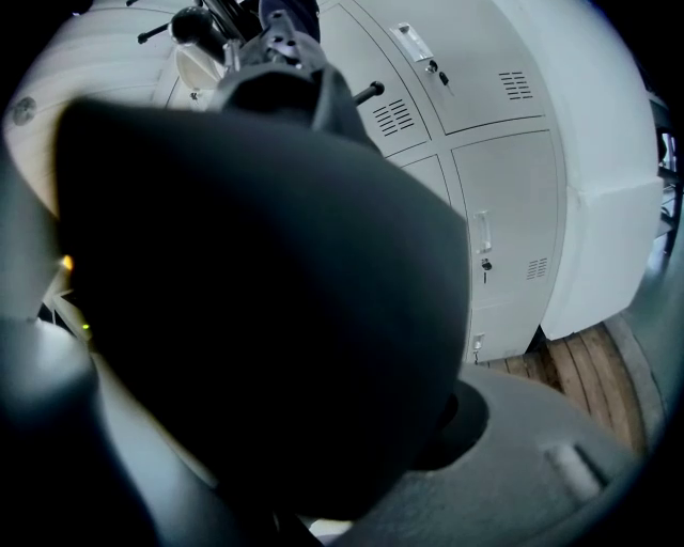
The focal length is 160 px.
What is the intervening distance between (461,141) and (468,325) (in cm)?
53.3

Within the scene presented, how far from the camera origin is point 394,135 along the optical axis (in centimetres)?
25.9

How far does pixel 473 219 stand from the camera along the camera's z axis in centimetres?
29.3

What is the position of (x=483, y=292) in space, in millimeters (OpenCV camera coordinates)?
(405, 61, 371)

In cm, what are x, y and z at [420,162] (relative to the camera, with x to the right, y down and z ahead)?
(16.1, -22.0, 27.4)

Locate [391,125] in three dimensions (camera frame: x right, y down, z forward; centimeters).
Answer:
(10.0, -29.0, 25.0)

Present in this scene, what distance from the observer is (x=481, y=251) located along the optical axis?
322 mm

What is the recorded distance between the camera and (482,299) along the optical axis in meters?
0.39

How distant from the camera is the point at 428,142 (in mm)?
246

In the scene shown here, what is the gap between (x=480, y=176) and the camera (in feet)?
0.79

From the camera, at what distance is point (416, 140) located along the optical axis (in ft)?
0.82

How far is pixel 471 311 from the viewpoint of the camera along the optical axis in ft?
1.37

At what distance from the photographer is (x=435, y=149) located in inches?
9.76
